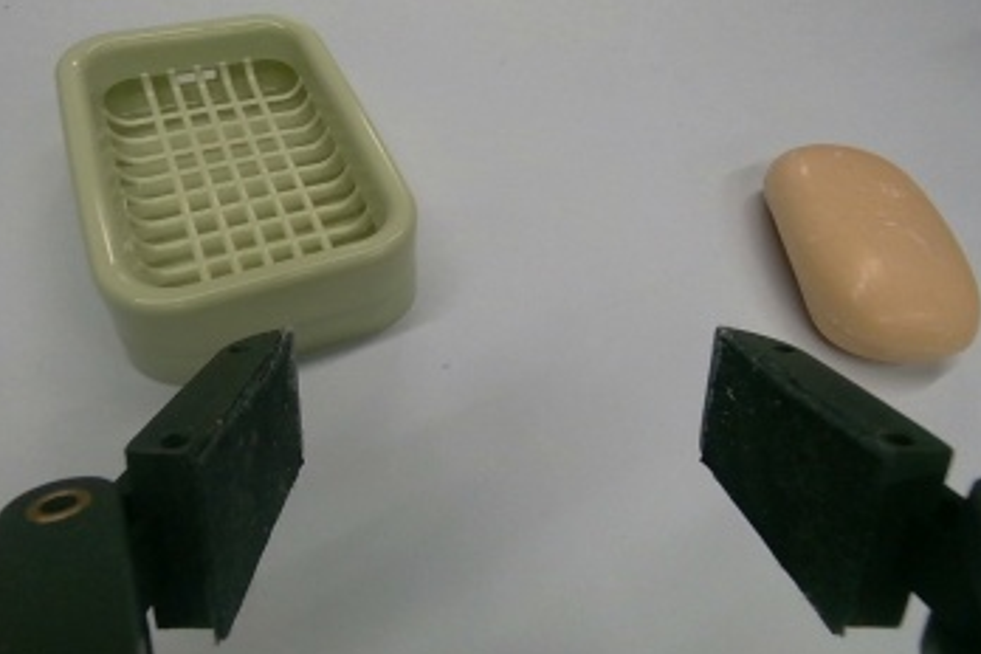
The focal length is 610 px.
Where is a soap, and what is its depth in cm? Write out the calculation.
Position in the image: (872, 249)
Edges: (795, 283), (945, 225)
Size in pixels = sqrt((945 - 795)^2 + (283 - 225)^2) = 161 px
Real size ≈ 5.4 cm
Distance = focal length * real size / size in pixels = 610 * 5.4 / 161 = 20.5 cm
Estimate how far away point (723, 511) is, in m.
0.164
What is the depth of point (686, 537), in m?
0.159
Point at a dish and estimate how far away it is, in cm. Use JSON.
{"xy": [235, 193], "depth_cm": 19.4}
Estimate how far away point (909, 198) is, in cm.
20.6
